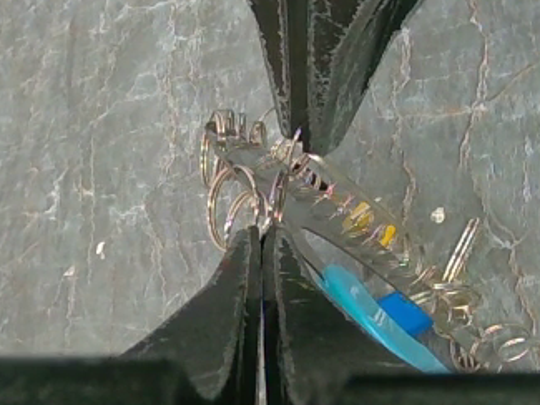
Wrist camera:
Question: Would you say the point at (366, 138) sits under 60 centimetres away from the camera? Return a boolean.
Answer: true

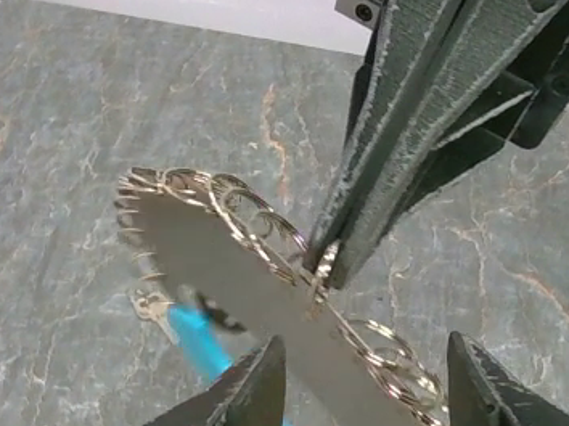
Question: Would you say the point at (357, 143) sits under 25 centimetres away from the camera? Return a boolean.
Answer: true

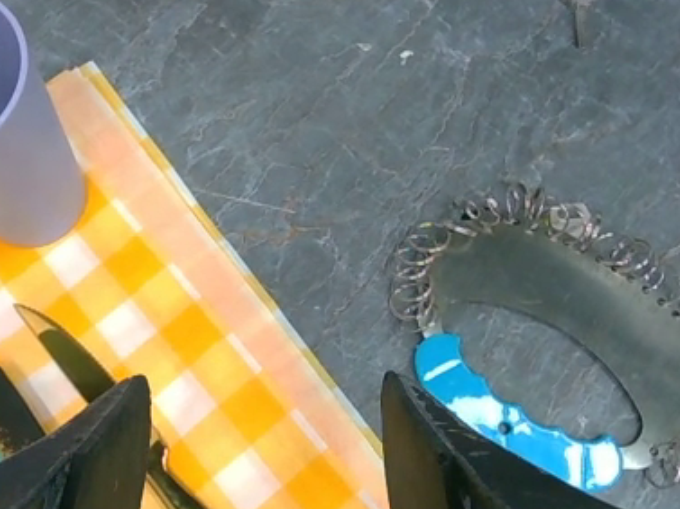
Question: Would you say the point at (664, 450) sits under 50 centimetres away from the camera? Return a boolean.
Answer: true

